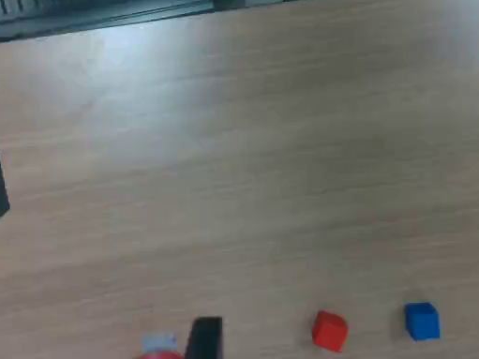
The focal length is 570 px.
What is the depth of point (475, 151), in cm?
55.4
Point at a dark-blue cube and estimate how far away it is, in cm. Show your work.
Position in the image: (422, 321)
Opposite edges: (422, 303), (422, 339)
Span in pixels = 339 − 303 = 36 px
Physical span ≈ 3.3 cm
Distance from the camera = focal length × physical span / span in pixels = 570 × 3.3 / 36 = 52.2 cm
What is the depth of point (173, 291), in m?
0.55
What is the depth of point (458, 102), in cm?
54.8
